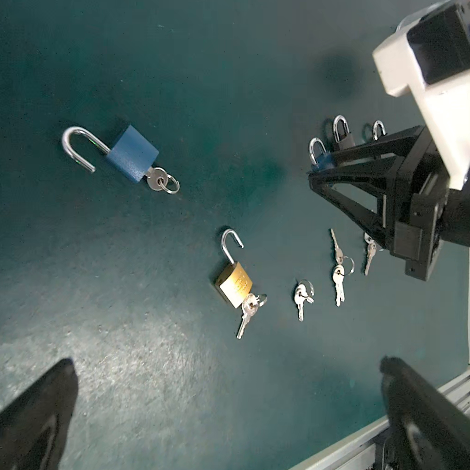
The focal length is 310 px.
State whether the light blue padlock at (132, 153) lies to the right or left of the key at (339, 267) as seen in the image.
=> left
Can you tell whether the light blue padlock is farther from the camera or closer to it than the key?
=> closer
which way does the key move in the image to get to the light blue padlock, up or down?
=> up
